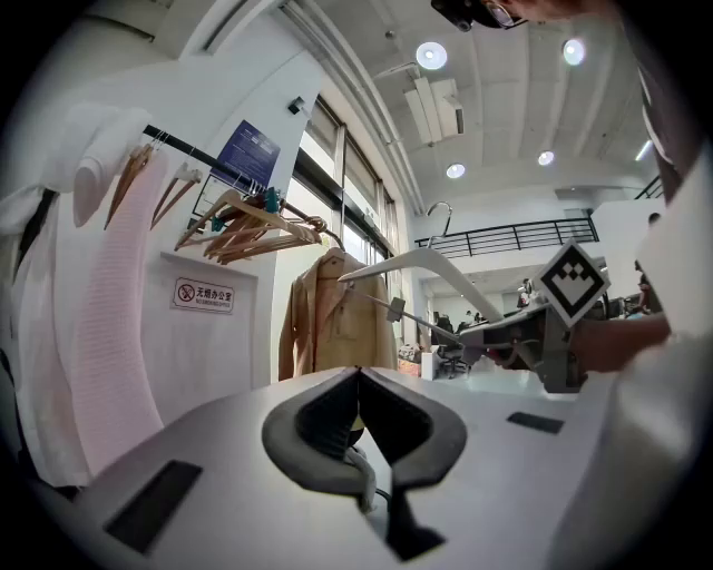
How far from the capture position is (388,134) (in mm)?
2703

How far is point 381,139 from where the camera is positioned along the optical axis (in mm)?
2801

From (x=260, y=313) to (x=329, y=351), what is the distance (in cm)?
38.6

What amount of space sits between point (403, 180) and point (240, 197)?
407.3cm

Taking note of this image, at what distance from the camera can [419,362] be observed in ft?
9.093

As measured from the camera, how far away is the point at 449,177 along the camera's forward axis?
12.349ft

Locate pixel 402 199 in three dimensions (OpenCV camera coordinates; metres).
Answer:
(1.102, -2.043, 3.733)

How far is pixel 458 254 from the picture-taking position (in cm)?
365.0

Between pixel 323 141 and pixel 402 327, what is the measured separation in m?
3.892

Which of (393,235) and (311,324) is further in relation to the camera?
(393,235)

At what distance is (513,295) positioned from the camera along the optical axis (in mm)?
3621

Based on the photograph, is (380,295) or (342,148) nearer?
(380,295)

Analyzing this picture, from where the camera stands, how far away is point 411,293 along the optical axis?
3546mm

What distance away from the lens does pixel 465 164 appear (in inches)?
130.04

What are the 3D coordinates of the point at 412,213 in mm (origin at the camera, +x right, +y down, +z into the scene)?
(1493, -1912, 4188)

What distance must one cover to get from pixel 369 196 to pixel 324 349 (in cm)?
324.1

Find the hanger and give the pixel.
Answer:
[428,258]
